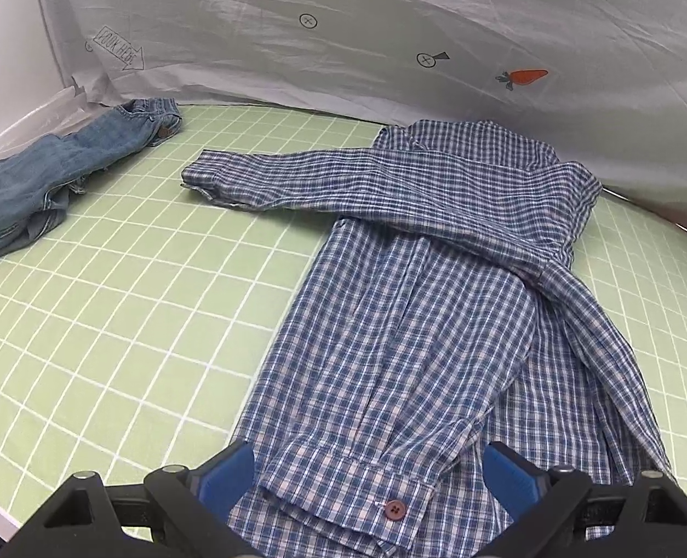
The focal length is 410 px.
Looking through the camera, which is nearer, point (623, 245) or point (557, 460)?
point (557, 460)

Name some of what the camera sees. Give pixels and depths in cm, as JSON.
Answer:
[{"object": "checked shirt", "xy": [413, 280], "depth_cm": 34.4}, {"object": "printed sheet", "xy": [423, 34], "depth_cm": 50.7}]

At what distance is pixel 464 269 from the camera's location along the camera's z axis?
374 mm

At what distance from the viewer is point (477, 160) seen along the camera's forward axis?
1.701 feet

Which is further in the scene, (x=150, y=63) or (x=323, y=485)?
(x=150, y=63)

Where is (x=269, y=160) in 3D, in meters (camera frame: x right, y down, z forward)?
(-0.096, -0.155, 0.509)

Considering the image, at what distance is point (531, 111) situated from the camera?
0.540 m

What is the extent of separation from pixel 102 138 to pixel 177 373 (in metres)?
0.447

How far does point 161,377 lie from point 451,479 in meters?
0.231

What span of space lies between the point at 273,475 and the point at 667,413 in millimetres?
376

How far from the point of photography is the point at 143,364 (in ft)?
0.989

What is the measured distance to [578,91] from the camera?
1.569ft

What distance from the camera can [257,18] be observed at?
1.864ft

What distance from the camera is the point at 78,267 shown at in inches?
14.86

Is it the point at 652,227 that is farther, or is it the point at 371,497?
the point at 652,227

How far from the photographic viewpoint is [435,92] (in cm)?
58.2

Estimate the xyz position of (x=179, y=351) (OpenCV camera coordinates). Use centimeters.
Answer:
(-13.5, 5.5, 31.4)

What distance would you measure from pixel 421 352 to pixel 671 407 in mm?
284
